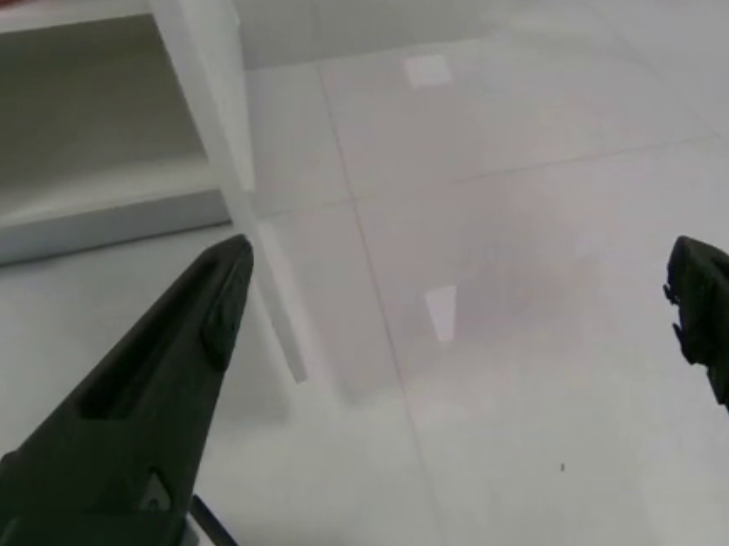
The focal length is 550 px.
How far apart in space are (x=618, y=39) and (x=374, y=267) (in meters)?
0.86

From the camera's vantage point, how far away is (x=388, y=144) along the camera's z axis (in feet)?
3.56

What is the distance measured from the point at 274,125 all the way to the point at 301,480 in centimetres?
72.4

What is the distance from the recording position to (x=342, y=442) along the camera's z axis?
738mm

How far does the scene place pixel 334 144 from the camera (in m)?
1.10

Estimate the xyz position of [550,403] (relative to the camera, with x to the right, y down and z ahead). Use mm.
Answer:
(255, 179, 736)

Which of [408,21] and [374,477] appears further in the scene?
[408,21]

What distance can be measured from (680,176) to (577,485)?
24.47 inches

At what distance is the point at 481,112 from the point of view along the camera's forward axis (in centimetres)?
111.7

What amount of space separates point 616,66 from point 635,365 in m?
0.75

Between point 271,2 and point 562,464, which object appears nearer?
point 562,464

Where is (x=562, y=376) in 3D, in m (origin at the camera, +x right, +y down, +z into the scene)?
(0.280, 0.146, 0.757)

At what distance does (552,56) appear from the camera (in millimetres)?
1214

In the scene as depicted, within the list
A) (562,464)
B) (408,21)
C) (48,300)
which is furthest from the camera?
(408,21)

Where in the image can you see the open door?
(210, 65)

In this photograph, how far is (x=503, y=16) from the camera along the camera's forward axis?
1337 millimetres

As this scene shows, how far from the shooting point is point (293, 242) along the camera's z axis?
37.62 inches

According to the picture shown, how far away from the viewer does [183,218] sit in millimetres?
1004
